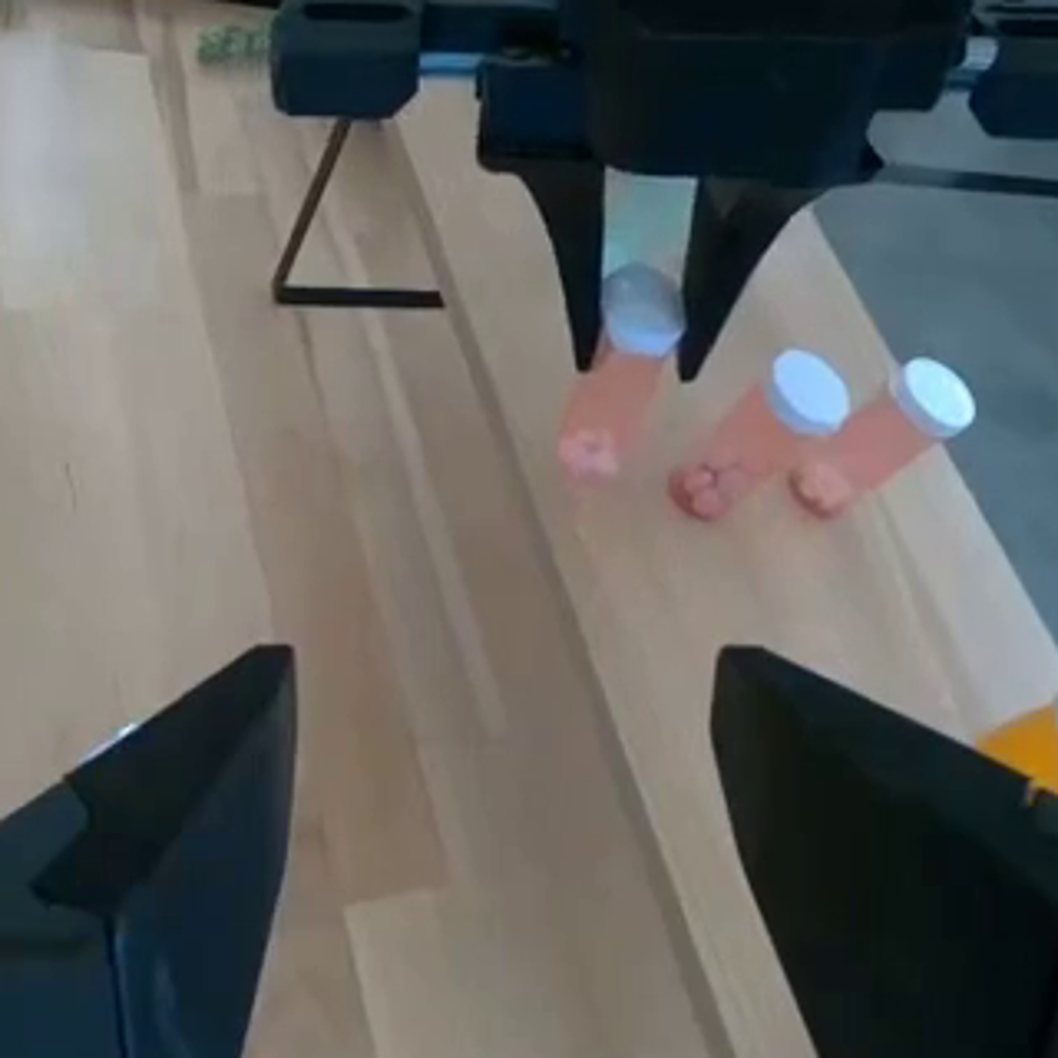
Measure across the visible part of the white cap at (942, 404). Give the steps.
Physical size ≈ 2.7 cm
Edge pixels: (903, 366), (964, 426)
Apparent size = √((964 − 903)² + (426 − 366)²) = 86 px
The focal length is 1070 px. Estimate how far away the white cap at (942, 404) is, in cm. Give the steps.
Distance = focal length × physical size / apparent size = 1070 × 2.7 / 86 = 33.6 cm
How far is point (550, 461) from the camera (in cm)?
34.7
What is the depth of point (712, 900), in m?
0.283
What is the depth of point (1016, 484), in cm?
221.3
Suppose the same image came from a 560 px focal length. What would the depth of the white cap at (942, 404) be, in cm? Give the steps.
Distance = focal length × physical size / apparent size = 560 × 2.7 / 86 = 17.6 cm
